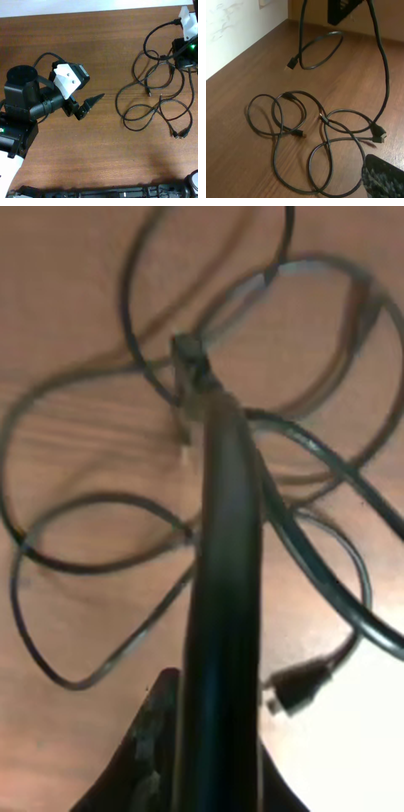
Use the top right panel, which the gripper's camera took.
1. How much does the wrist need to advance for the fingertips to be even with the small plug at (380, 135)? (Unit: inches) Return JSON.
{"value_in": 11.5}
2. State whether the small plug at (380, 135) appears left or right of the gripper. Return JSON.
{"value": "right"}
